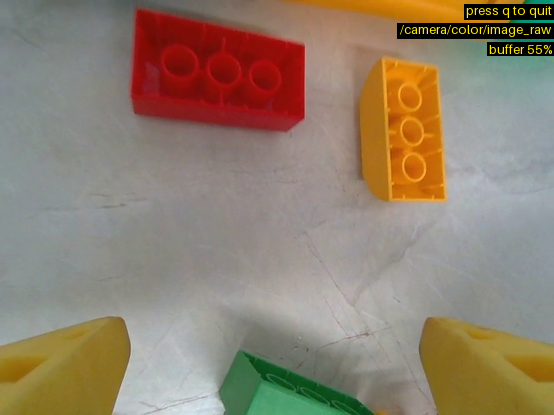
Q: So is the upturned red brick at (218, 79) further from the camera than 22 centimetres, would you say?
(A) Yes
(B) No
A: (B)
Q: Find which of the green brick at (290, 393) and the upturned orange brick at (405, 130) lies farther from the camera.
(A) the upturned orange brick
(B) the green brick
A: (A)
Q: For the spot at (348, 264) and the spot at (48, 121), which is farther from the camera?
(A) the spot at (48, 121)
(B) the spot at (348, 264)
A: (B)
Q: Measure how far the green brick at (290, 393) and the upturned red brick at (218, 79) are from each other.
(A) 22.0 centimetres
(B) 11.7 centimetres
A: (B)
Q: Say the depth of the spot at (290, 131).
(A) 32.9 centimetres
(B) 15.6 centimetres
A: (B)
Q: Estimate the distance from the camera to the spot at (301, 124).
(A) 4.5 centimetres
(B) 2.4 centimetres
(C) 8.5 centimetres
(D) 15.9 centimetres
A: (D)
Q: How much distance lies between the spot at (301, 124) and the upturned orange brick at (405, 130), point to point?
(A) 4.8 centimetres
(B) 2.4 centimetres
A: (A)
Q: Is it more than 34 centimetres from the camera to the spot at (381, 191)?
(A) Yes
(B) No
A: (B)
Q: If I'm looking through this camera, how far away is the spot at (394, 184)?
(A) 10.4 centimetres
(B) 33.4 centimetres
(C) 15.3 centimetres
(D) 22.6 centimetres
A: (C)
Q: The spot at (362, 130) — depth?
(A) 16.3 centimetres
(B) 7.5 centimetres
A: (A)
